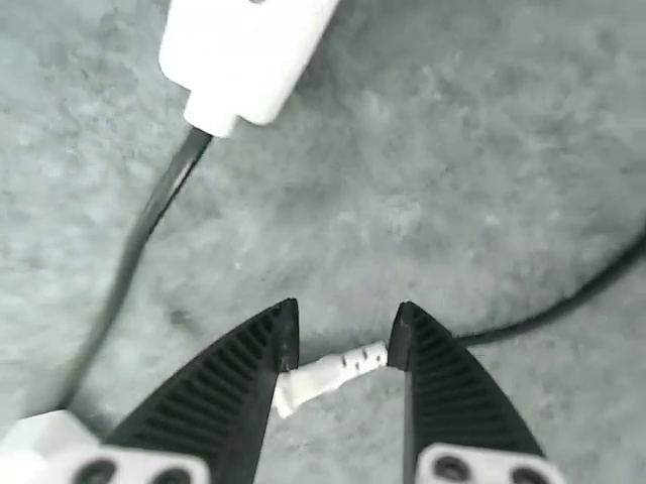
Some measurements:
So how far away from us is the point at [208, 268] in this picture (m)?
0.146 m from the camera.
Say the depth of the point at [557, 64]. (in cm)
Depth: 11.7 cm.
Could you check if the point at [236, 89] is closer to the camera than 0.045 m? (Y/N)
N.
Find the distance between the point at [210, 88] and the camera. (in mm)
About 103 mm.
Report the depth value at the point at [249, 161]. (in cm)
13.0 cm.
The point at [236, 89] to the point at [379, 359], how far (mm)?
About 102 mm.
